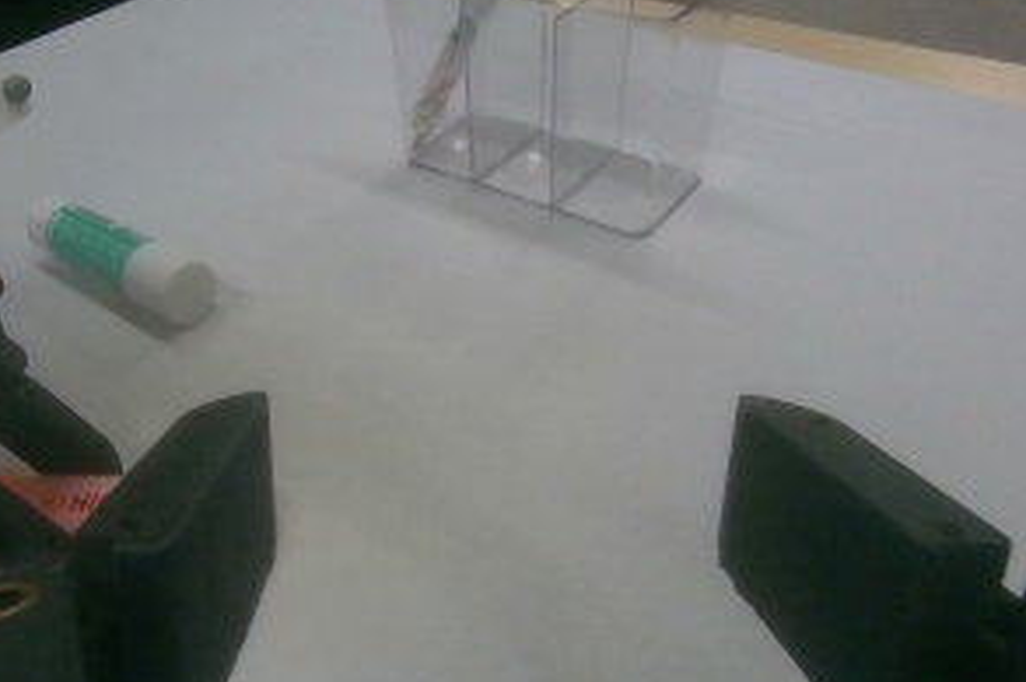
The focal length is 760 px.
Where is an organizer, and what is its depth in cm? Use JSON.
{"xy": [558, 64], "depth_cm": 27.9}
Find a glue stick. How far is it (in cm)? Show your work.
Position in the image: (159, 278)
Endpoints: (109, 286), (136, 232)
Size in pixels = sqrt((136 - 109)^2 + (286 - 232)^2) = 60 px
Physical size: about 2.3 cm
Depth = focal length * physical size / size in pixels = 760 * 2.3 / 60 = 29.1 cm
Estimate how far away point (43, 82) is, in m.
0.474
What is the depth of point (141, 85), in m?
0.456
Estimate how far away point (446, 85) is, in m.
0.319
